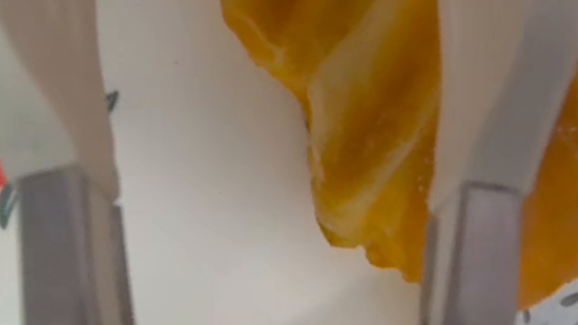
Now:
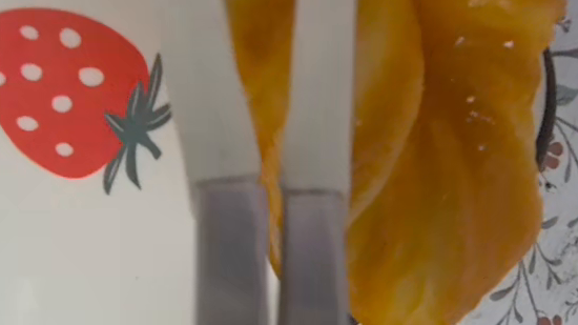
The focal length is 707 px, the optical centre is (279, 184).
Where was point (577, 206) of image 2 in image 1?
out of view
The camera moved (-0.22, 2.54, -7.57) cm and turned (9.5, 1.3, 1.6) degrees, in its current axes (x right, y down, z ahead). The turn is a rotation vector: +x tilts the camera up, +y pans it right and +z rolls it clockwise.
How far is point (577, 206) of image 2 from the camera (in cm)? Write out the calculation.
In image 1: out of view, so can't triangulate
Depth by eye ≈ 30.3 cm
